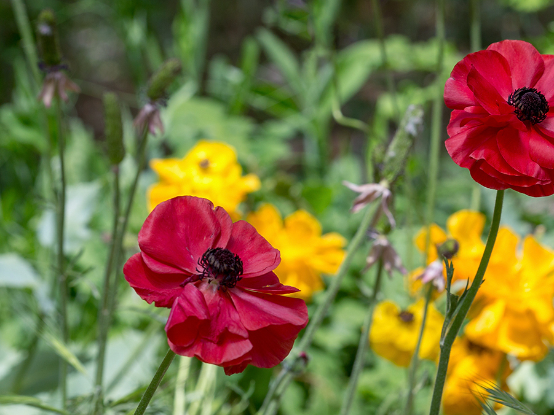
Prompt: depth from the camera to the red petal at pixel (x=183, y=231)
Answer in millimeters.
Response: About 262 millimeters.

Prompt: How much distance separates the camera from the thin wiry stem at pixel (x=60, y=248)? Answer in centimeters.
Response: Roughly 37.1 centimeters from the viewpoint.

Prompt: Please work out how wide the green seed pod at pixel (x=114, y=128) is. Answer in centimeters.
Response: Probably around 0.8 centimeters.

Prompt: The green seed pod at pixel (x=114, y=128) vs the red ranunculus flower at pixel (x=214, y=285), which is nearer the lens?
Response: The red ranunculus flower is nearer.

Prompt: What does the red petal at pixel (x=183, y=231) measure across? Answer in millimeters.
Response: Looks like 30 millimeters.

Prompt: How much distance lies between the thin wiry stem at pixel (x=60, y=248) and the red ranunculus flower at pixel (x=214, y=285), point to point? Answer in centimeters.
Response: It's about 14.6 centimeters.

